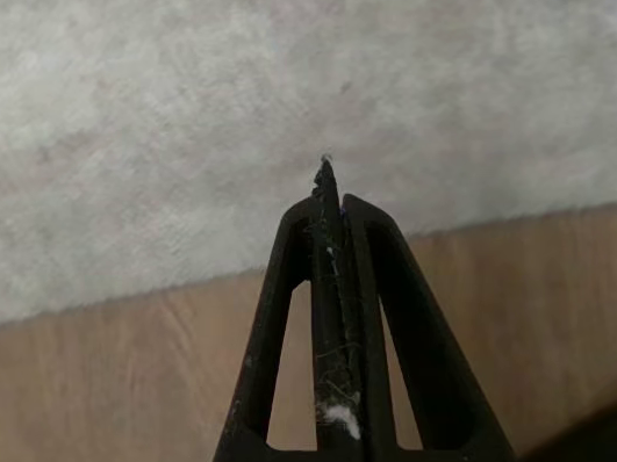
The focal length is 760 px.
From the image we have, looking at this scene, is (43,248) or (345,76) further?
(43,248)

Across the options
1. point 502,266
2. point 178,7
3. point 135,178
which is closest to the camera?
point 178,7

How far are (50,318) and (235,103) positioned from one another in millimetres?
203

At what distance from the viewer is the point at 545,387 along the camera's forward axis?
0.578 meters

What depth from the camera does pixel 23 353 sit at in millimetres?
527

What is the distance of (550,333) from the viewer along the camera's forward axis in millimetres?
559

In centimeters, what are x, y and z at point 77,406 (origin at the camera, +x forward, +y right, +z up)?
(55.0, -17.3, -13.2)

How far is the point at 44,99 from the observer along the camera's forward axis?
44.7cm

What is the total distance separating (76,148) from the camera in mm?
461

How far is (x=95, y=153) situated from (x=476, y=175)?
0.790 ft

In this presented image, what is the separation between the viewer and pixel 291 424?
569mm

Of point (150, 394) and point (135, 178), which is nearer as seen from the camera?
point (135, 178)

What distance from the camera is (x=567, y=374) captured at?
0.575 m

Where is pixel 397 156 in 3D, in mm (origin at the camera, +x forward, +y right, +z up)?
(480, 56, 47)

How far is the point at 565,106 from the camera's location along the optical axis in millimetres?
472

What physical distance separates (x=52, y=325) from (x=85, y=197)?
105mm

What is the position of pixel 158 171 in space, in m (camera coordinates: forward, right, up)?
(0.472, -0.095, 0.037)

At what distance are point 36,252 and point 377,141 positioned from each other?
0.766 feet

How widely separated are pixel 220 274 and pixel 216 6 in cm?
17.5

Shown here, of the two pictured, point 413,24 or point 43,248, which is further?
point 43,248

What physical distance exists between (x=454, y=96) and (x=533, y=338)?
0.201 metres

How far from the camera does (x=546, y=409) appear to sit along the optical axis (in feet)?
1.925

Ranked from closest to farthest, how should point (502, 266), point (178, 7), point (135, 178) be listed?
1. point (178, 7)
2. point (135, 178)
3. point (502, 266)
